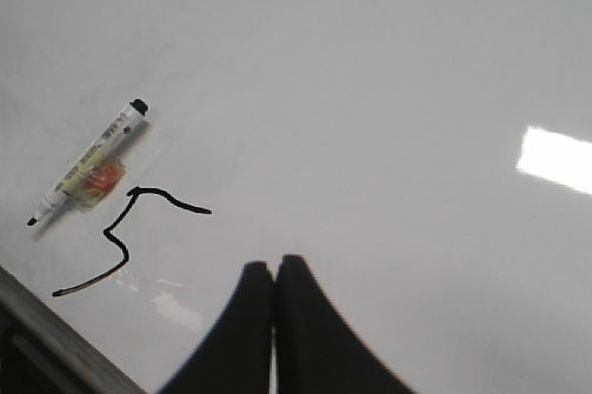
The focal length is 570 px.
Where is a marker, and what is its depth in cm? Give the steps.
Pixel: (130, 119)
Edge pixels: (32, 225), (144, 103)
Apparent span = √((144 − 32)² + (225 − 103)²) = 166 px
Real span ≈ 13.6 cm
Distance from the camera = focal length × real span ÷ apparent span = 570 × 13.6 ÷ 166 = 46.7 cm
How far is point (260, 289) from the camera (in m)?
0.10
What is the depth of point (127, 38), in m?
0.54
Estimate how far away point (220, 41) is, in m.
0.49
